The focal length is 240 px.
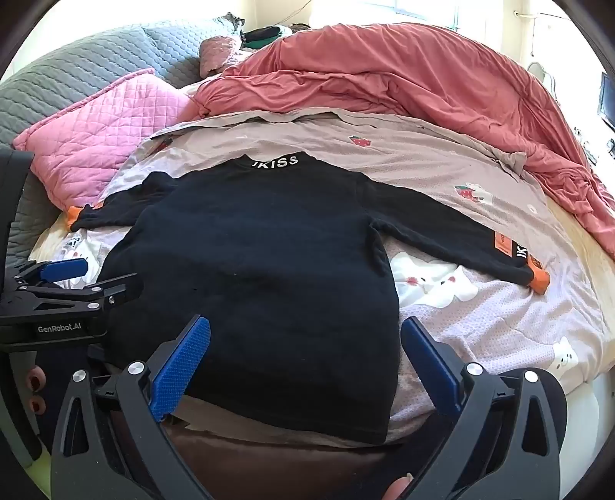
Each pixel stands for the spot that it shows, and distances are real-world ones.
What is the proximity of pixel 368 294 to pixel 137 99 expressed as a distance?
3.129 feet

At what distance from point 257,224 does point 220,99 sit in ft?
2.101

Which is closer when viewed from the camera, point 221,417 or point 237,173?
point 221,417

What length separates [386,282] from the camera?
0.265 meters

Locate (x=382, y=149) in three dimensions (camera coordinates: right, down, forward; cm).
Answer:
(18.3, -24.6, 50.1)

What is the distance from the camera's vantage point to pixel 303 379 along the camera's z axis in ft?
0.672

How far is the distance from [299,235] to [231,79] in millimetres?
714

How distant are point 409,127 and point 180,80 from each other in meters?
1.126

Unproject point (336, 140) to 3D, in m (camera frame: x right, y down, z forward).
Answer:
(0.077, -0.275, 0.528)

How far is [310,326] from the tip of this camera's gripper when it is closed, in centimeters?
11.2

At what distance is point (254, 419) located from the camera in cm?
20.1

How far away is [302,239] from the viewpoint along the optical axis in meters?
0.318

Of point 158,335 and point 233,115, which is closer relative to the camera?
point 158,335

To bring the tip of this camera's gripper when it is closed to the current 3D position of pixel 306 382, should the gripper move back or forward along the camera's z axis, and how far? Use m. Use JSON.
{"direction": "forward", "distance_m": 0.074}

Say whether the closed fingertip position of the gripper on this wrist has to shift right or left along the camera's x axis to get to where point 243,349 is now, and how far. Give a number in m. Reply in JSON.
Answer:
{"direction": "left", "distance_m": 0.065}

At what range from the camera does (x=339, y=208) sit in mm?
361

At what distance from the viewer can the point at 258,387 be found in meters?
0.205

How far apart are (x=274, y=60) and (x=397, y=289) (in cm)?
83.4

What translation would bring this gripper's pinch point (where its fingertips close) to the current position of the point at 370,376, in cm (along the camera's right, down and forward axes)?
(6.3, 8.4, 7.3)

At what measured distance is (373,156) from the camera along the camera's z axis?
492 mm

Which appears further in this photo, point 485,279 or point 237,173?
point 237,173

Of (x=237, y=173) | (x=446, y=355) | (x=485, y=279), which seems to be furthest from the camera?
(x=237, y=173)

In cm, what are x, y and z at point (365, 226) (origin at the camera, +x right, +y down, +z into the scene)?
(8.6, -3.8, 32.8)

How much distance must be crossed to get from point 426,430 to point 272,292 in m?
0.231

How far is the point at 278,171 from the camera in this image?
43.7 centimetres

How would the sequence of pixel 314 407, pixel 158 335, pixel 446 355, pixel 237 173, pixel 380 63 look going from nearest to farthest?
pixel 446 355 → pixel 314 407 → pixel 158 335 → pixel 237 173 → pixel 380 63

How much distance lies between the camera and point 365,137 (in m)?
0.555
